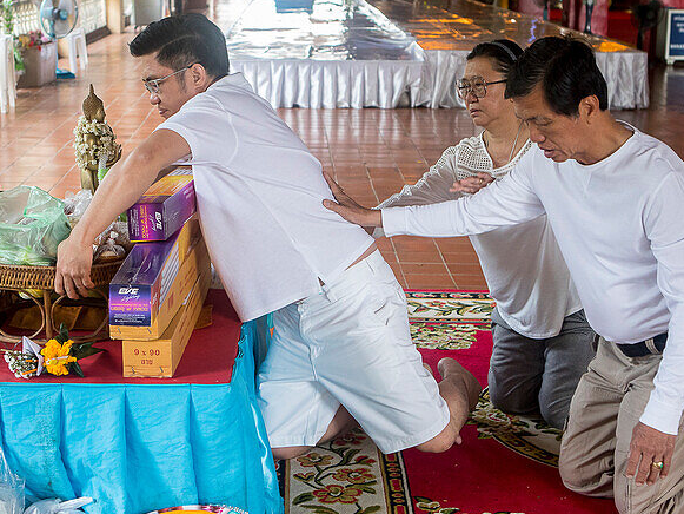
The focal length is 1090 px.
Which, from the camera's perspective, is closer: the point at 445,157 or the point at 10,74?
the point at 445,157

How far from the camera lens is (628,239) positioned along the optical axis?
2.54 metres

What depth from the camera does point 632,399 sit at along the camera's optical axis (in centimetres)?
266

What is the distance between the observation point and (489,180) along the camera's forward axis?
10.5 ft

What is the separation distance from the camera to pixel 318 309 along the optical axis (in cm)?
272

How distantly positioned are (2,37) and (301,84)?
271cm

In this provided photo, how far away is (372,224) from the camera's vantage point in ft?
9.56

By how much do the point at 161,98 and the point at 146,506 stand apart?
0.97 metres

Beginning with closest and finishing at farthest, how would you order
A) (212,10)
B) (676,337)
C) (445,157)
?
1. (676,337)
2. (445,157)
3. (212,10)

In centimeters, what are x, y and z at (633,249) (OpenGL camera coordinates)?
(67, 2, -255)

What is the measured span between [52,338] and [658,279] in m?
1.41

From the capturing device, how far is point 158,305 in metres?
2.41

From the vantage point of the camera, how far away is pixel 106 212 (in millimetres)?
2426

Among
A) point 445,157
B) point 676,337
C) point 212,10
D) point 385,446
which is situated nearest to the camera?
point 676,337

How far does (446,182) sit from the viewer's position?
3.41 metres

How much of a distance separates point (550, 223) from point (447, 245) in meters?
2.57

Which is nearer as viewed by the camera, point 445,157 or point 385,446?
point 385,446

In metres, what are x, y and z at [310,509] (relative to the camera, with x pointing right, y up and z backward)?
(-0.08, -0.65, -2.81)

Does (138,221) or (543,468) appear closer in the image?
(138,221)

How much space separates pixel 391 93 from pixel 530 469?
7.30 meters

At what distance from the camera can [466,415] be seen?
311cm

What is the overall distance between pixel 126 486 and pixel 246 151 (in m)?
0.83

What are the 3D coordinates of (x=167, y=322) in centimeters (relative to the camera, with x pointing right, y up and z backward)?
(-40, -15, -249)
